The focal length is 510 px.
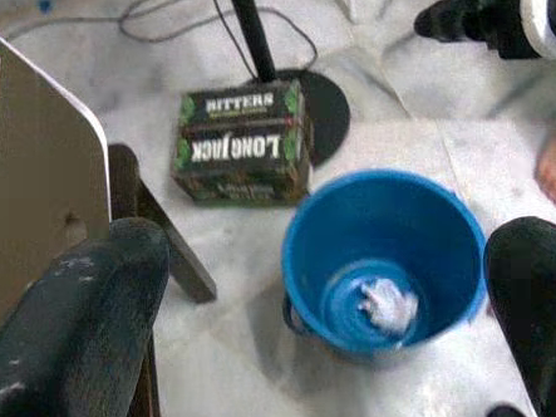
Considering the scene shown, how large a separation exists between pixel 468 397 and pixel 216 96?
669mm

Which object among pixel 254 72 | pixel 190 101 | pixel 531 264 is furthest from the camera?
pixel 254 72

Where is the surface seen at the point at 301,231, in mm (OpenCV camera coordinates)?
(34, 34, 727)

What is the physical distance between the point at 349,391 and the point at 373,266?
0.214 metres

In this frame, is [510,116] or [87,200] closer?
[87,200]

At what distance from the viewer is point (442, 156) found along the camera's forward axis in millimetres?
993

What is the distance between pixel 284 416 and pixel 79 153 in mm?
569

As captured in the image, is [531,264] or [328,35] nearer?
[531,264]

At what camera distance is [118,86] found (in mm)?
1169

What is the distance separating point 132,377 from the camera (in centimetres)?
8.7

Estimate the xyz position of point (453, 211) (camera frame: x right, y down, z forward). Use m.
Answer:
(0.244, 0.005, 0.704)

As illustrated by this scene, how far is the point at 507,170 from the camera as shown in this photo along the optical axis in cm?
96.6

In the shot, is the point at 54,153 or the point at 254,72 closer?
the point at 54,153

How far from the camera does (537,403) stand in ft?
0.267

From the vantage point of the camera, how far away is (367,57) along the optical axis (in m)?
1.130

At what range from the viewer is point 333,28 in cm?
118.2

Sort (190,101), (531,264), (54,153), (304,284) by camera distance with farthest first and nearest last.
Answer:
(190,101)
(304,284)
(54,153)
(531,264)

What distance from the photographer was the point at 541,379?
0.080m

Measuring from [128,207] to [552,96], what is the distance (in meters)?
0.908

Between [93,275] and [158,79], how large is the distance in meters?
1.159

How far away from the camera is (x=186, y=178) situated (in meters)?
0.910

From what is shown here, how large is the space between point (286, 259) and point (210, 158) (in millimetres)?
294

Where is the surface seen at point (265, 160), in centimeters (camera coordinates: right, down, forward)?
(-2.2, -8.1, 87.3)
